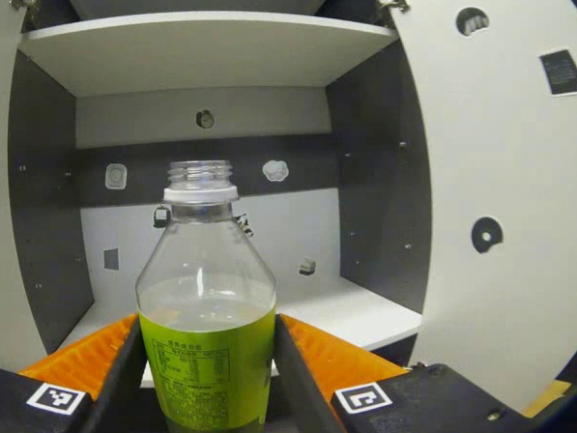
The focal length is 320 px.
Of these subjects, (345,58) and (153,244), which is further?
(153,244)

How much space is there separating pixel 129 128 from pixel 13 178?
27.0 centimetres

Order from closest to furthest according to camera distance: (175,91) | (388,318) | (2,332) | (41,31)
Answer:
(2,332), (41,31), (388,318), (175,91)

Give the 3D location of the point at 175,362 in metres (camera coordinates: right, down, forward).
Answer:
(-0.040, 0.068, 0.105)

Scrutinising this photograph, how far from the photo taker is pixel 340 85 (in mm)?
520

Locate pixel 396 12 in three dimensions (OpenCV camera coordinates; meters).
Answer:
(0.167, -0.289, 0.307)

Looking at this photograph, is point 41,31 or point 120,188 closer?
point 41,31

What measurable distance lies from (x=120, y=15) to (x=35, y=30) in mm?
271

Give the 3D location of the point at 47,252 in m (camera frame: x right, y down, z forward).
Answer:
(-0.291, 0.063, 0.296)

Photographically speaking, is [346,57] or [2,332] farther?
[346,57]

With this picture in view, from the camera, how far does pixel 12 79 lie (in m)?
0.19

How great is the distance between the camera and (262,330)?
0.12 m

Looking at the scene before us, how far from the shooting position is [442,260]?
0.34m

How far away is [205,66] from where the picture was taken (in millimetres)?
392

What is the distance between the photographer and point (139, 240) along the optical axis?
479mm

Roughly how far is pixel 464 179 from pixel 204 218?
0.951 feet

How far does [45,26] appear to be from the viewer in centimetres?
22.4

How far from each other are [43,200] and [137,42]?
0.843ft

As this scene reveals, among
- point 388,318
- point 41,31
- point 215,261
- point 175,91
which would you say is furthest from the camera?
point 175,91

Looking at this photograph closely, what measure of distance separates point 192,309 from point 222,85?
499 mm

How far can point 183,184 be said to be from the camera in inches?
4.57

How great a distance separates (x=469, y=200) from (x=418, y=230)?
11.0cm

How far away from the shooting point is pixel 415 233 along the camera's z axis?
40.0 cm
